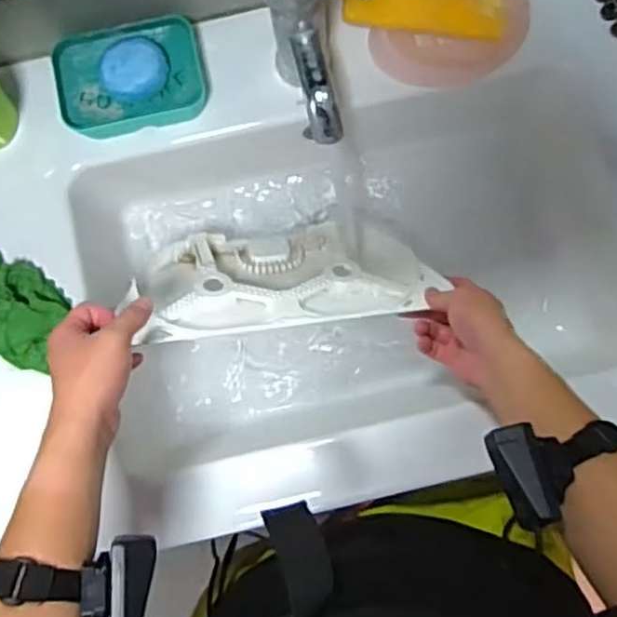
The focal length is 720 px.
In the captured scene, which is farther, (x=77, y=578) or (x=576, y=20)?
(x=576, y=20)

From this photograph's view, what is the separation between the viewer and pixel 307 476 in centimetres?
67.2

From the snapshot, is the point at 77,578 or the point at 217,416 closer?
the point at 77,578

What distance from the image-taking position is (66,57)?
26.24 inches

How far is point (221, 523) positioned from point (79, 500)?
0.180 metres

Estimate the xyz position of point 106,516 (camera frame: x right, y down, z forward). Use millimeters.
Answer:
(-178, 182, 666)

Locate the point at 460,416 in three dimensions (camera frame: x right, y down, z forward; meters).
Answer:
(0.140, 0.095, 0.663)

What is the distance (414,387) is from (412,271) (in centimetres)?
14.4

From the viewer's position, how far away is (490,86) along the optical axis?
2.480 feet

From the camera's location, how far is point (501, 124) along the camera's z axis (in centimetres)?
76.5

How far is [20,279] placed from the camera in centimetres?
66.7

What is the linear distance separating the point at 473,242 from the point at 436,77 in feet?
0.703

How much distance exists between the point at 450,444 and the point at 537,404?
135mm

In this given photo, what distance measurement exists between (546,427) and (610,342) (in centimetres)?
23.2

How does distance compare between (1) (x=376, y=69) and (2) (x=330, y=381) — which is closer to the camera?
(1) (x=376, y=69)

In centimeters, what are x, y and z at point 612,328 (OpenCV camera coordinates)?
(30.5, 1.7, 71.4)

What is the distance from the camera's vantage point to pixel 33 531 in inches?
19.03

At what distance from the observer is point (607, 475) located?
0.499 m

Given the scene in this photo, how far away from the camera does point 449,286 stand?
68.1 cm

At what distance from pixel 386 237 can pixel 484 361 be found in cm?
19.1

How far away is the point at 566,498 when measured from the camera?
1.679 ft
